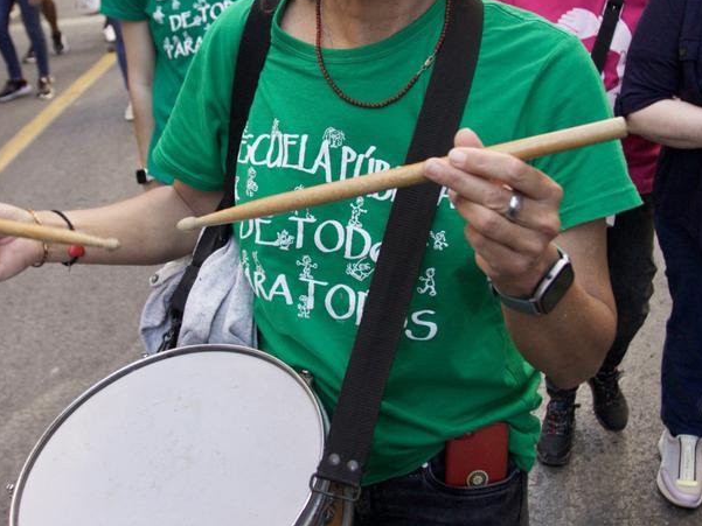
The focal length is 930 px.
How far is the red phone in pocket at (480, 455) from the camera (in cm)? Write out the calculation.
Edges: (479, 428), (479, 488)
Actual size ≈ 9.4 cm
Apparent size = 488 - 428 = 60 px
Depth = focal length · actual size / apparent size = 930 · 9.4 / 60 = 145.7 cm
